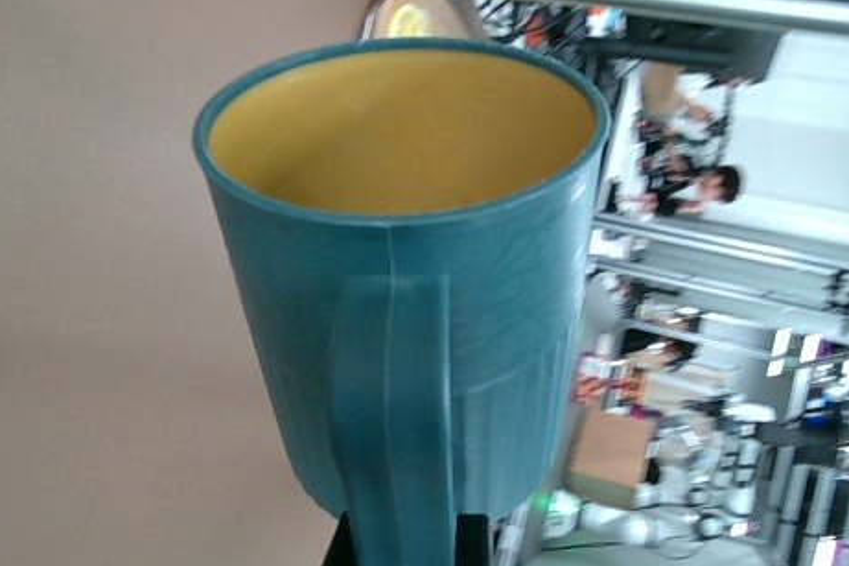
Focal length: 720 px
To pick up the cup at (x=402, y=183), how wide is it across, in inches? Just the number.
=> 2.5
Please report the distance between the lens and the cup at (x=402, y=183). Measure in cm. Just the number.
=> 17.5
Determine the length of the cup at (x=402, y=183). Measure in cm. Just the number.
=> 10.9
